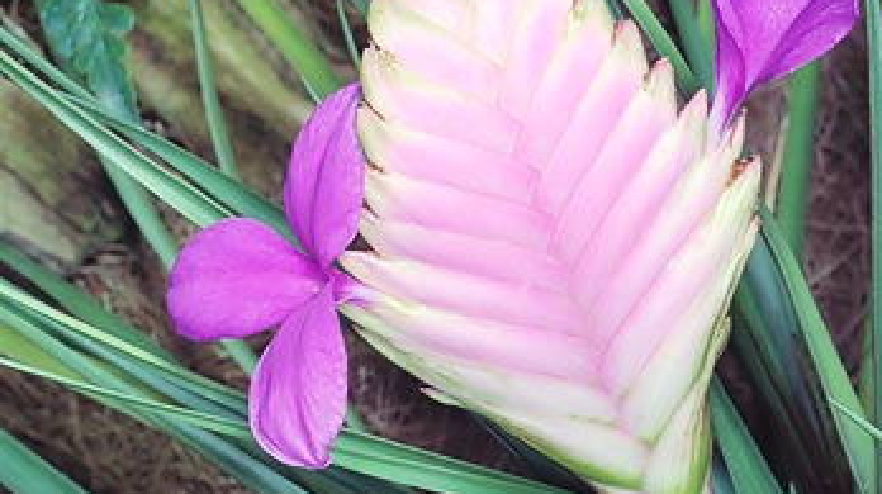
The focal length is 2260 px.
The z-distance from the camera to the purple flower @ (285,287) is 0.311 m.
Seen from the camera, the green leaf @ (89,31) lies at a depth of 0.451 m.
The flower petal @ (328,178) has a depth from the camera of 0.301 m.
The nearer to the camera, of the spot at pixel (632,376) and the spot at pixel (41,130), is the spot at pixel (632,376).
